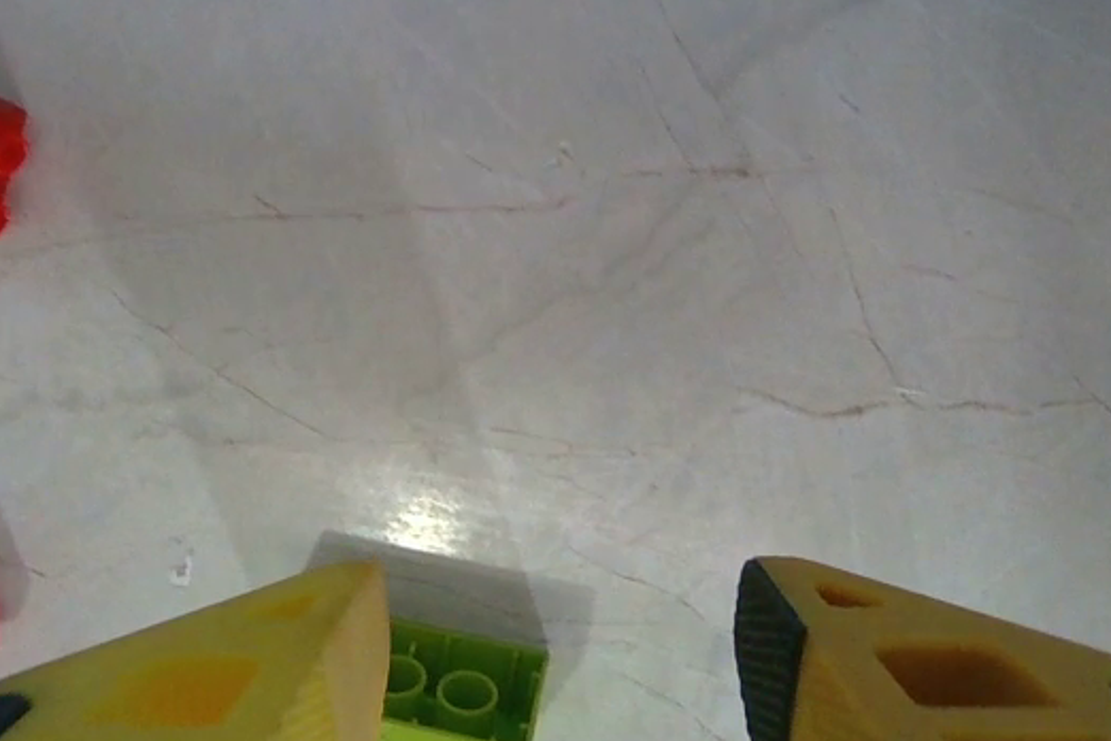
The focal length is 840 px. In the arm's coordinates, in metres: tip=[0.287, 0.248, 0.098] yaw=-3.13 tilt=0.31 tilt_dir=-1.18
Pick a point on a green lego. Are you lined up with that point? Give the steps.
Green lego: pixel (450, 703)
Where the gripper would land: (608, 388)
Offset right in the image ≈ -0.033 m
Offset up in the image ≈ -0.066 m
Image right, in the arm's axes = (cos(yaw), sin(yaw)) = (cos(-3.13), sin(-3.13)) = (-1.000, -0.012)
Image up, in the arm's axes = (-sin(yaw), cos(yaw)) = (0.012, -1.000)
Move = offset right · image right + offset up · image up = -0.033 · (-1.000, -0.012) + (-0.066) · (0.012, -1.000) = (0.032, 0.066) m
Goal = tip + move = (0.287, 0.248) + (0.032, 0.066) = (0.319, 0.314) m
Length of the move = √(0.032² + 0.066²) = 0.073 m
Lined up (within 0.02 m)? 0.073 ≥ 0.02, so no
